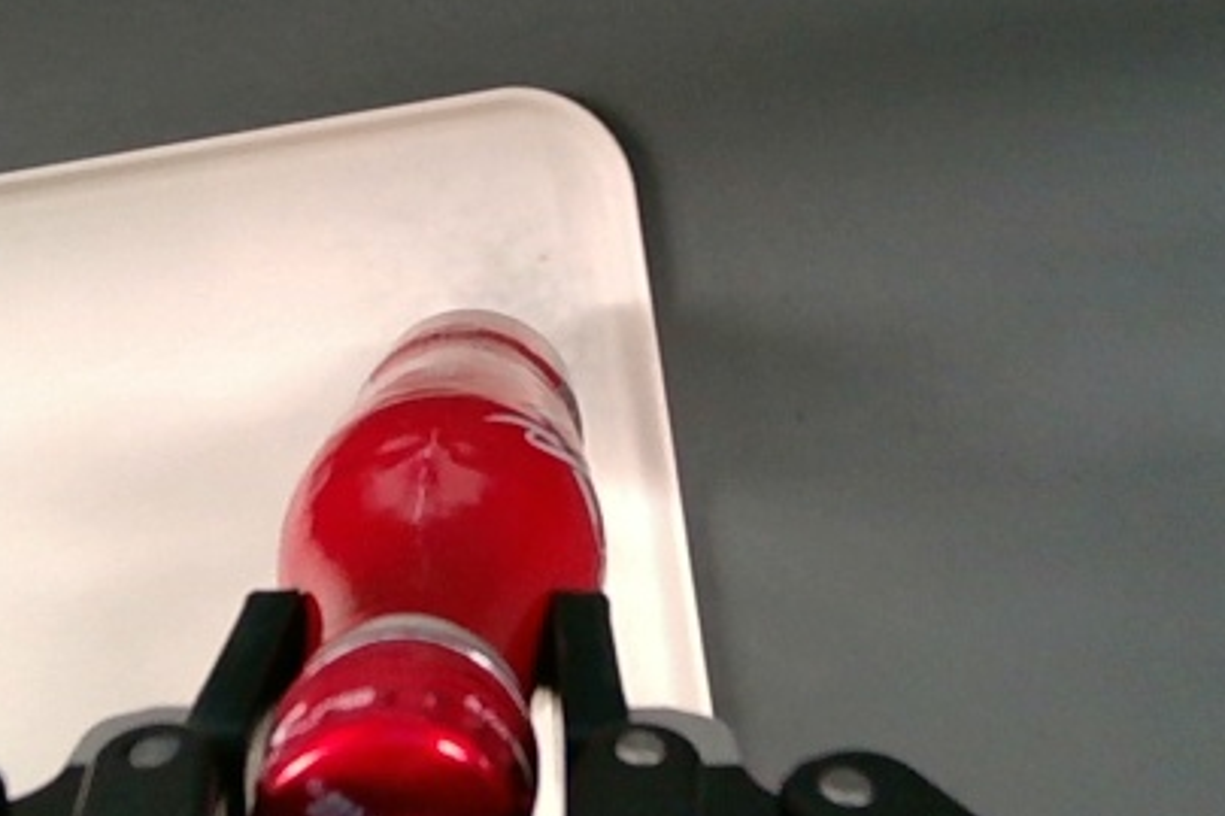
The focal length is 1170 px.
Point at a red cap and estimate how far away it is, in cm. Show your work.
Pixel: (398, 778)
Edges: (256, 796), (532, 796)
Size in the image = 532 - 256 = 276 px
Real size ~ 2.6 cm
Depth = focal length * real size / size in the image = 1170 * 2.6 / 276 = 11.0 cm
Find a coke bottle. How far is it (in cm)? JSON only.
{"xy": [441, 520], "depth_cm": 15.0}
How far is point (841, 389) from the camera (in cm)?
33.7
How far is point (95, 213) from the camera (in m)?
0.35
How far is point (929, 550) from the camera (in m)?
0.34
